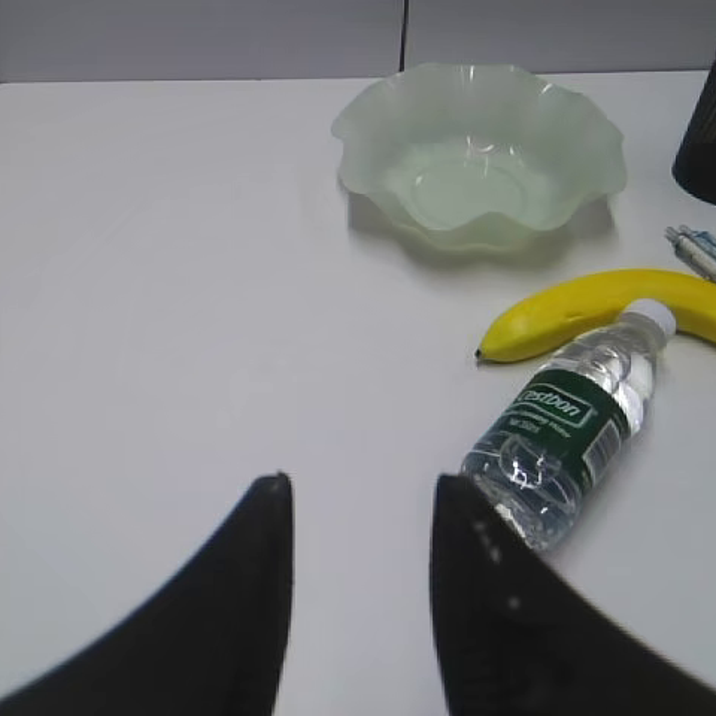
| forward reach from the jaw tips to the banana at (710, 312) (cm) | 34 |
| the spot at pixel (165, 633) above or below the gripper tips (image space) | below |
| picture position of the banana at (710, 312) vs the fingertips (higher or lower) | higher |
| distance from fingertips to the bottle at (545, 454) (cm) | 25 |
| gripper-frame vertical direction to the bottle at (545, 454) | down |
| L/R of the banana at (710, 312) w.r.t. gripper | right |
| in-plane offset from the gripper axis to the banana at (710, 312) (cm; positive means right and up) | (22, -8) |
